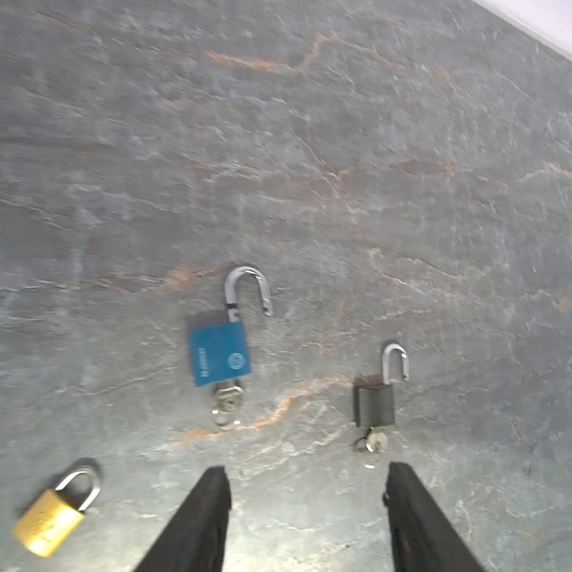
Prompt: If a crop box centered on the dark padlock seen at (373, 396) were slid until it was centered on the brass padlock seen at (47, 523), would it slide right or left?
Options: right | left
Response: left

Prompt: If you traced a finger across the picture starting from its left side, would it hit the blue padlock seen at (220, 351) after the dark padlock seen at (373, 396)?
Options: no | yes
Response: no

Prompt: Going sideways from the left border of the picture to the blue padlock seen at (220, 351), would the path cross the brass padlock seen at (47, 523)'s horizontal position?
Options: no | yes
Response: yes

